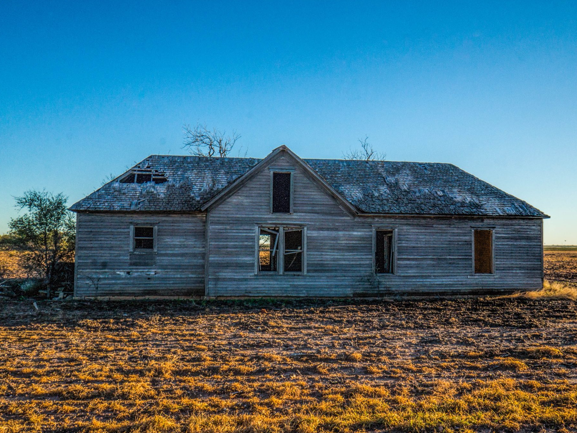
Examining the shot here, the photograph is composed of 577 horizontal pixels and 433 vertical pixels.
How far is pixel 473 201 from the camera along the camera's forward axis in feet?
56.8

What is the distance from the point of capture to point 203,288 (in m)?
16.0

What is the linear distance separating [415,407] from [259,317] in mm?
7425

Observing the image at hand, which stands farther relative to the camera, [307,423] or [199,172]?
[199,172]

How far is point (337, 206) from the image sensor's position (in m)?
16.1

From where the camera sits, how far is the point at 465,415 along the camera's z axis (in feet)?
16.9

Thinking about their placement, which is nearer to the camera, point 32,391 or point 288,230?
point 32,391

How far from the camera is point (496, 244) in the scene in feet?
55.3

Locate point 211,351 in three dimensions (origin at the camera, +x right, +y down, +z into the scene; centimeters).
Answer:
(-163, 290, 846)

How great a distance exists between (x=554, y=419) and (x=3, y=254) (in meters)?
61.8

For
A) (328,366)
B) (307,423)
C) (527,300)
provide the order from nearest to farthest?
(307,423)
(328,366)
(527,300)

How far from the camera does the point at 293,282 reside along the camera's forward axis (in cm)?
1570

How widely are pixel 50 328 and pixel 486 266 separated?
18742 millimetres

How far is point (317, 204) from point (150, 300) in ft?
24.9

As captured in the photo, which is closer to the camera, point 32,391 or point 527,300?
point 32,391

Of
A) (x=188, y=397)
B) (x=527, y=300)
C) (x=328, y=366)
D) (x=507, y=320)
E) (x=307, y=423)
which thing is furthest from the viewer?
(x=527, y=300)

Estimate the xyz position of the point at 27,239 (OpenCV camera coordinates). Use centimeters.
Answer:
(-1169, 103, 1833)

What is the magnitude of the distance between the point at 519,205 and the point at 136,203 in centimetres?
1688

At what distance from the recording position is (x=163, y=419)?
5127 millimetres

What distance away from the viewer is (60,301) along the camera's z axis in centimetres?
1544

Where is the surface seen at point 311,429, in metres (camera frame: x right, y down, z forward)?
(0.29, 2.65, 4.80)

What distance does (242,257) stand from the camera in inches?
615

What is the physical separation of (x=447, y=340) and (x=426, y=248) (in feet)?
25.6
